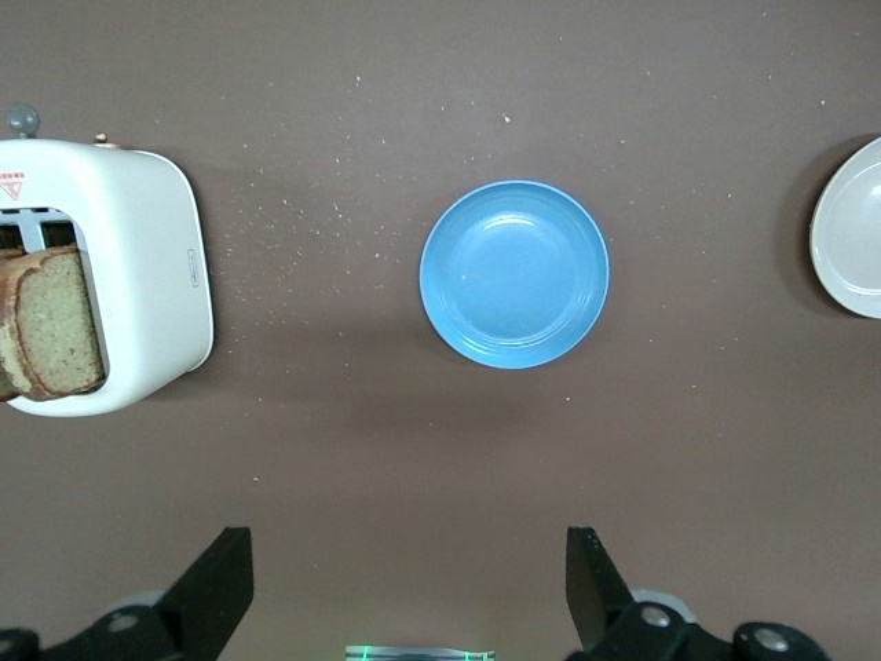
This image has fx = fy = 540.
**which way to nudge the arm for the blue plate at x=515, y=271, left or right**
right

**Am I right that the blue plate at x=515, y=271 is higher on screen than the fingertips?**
yes

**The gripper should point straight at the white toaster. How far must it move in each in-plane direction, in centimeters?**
24.3cm left, then 8.9cm up

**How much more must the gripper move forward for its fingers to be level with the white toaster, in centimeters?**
roughly 29.0cm

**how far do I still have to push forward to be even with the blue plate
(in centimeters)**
roughly 42.0cm

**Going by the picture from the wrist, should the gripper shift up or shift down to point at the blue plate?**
up

